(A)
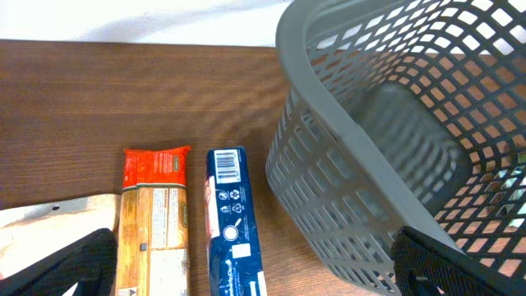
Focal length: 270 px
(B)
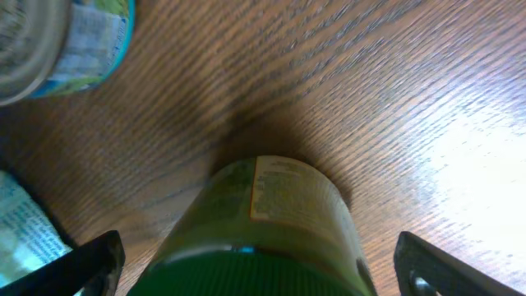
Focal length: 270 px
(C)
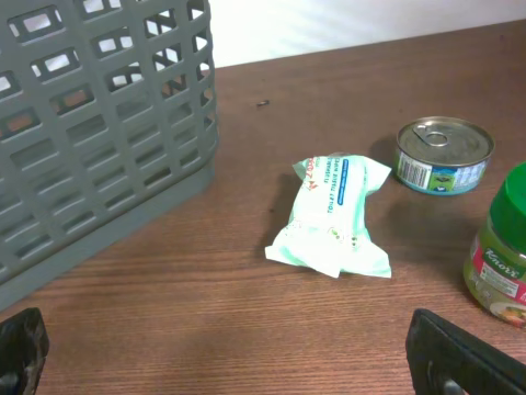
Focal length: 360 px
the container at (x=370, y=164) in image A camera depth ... 15.3 centimeters.
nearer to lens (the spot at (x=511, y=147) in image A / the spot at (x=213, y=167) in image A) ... The spot at (x=213, y=167) in image A.
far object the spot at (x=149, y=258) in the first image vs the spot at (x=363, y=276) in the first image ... The spot at (x=149, y=258) in the first image.
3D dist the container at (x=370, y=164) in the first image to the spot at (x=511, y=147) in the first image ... 44.0 centimeters.
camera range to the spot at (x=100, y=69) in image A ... 44.4 centimeters.
